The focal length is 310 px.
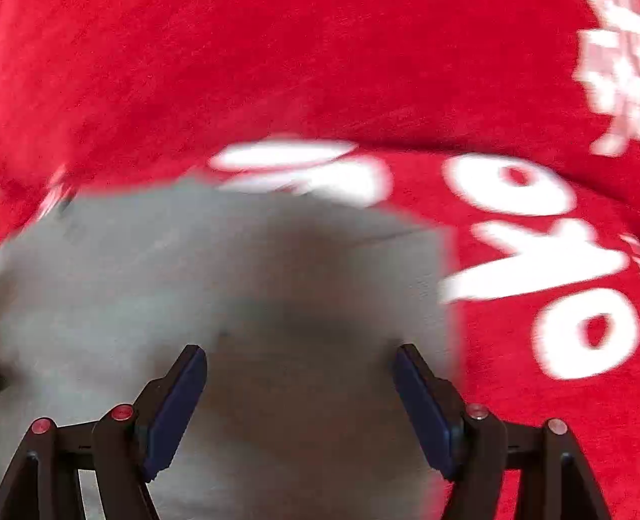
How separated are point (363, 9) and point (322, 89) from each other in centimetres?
6.2

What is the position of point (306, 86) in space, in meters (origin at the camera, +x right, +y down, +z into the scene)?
(-0.007, -0.112, 0.177)

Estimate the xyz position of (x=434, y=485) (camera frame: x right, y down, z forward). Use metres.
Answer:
(0.052, 0.097, 0.102)

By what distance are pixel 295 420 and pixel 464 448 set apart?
78 mm

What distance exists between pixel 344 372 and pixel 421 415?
0.049 metres

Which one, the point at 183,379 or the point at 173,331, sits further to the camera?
the point at 173,331

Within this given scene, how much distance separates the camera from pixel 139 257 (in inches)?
6.86

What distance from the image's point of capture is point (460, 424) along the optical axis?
0.232 ft

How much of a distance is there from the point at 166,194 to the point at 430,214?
0.621 ft

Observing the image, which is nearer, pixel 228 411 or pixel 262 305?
pixel 228 411

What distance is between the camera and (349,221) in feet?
0.582

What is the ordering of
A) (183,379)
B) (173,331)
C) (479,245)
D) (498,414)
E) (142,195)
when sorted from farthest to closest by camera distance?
1. (142,195)
2. (479,245)
3. (173,331)
4. (498,414)
5. (183,379)

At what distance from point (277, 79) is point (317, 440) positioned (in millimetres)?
203

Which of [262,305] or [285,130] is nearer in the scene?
[262,305]

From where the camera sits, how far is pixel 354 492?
10.2cm

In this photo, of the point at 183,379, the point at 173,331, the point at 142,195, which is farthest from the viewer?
the point at 142,195

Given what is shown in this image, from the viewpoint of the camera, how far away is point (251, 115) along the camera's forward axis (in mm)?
197

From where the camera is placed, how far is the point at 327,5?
13.2 cm

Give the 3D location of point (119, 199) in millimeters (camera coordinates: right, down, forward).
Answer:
(-166, -52, 216)

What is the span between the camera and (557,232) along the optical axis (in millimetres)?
187

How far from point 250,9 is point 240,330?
0.595 feet

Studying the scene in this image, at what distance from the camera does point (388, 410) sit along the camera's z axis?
12.2 cm

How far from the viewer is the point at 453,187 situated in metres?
0.200
